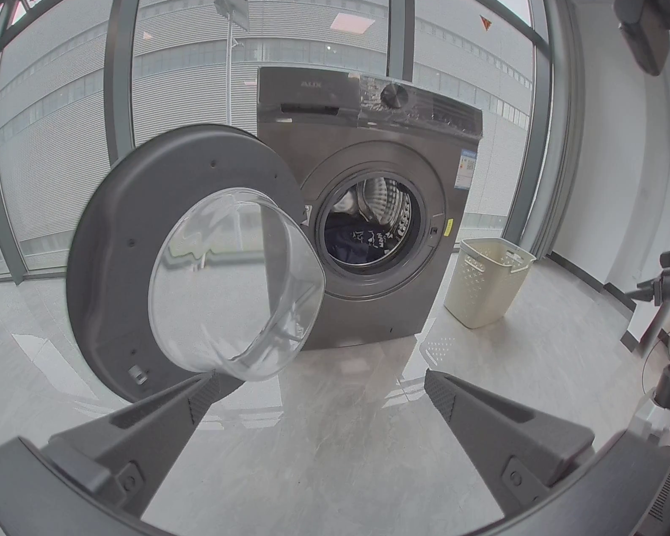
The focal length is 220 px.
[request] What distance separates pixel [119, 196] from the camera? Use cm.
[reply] I'd say 13.3 centimetres.
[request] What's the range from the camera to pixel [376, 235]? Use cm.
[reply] The camera is 78.8 centimetres from pixel [376, 235].
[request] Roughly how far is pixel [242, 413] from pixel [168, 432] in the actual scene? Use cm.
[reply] Estimated: 64.8 centimetres.
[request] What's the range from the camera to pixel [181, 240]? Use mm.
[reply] Estimated at 207 millimetres.
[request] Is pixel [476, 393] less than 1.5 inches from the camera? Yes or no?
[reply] No.
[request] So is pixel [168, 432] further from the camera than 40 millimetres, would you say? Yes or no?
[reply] Yes.
